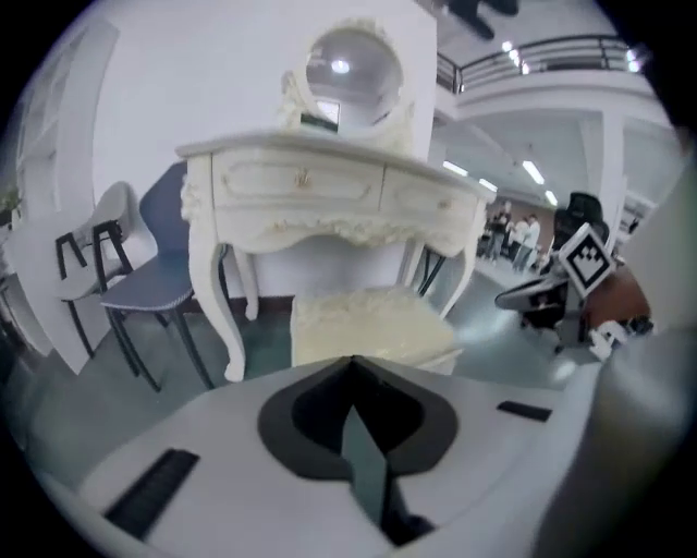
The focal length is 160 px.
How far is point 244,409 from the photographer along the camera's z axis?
49 millimetres

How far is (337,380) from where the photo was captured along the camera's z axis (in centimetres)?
8.6

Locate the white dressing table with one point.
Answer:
(326,164)

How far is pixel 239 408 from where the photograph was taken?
4.9 cm

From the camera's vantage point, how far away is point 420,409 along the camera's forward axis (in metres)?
0.051

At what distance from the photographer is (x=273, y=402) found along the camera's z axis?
0.055m

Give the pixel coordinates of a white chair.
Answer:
[83,262]

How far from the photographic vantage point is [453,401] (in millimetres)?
53
